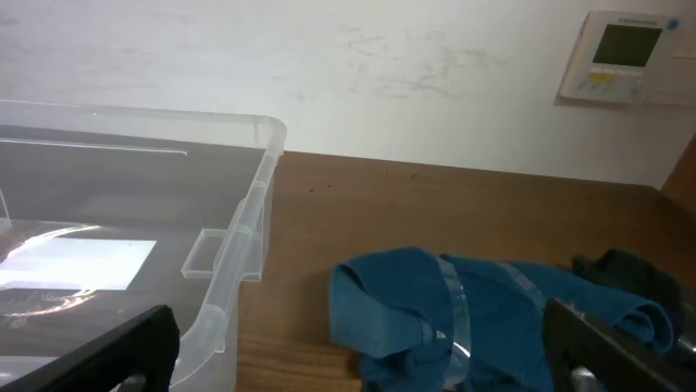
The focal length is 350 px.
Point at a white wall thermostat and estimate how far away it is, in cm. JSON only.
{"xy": [624, 44], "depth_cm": 49.9}
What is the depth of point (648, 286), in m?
0.324
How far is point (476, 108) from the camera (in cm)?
57.1
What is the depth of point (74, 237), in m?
0.367
